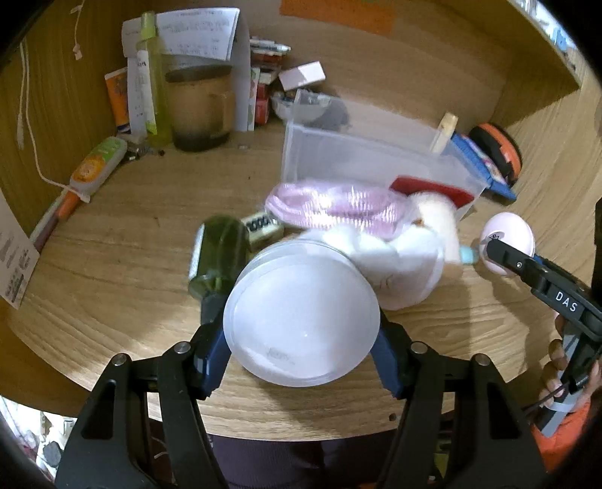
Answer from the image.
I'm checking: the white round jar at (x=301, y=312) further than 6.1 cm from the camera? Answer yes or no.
Yes.
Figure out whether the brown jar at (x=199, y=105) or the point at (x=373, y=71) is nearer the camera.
It's the brown jar at (x=199, y=105).
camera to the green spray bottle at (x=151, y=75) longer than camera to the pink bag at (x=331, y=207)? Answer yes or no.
Yes.
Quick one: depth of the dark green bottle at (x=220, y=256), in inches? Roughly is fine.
The dark green bottle at (x=220, y=256) sits about 5 in away.
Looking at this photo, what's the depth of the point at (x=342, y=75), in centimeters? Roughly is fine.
Approximately 35 cm.
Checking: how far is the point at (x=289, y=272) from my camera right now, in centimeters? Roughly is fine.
Depth: 8 cm.
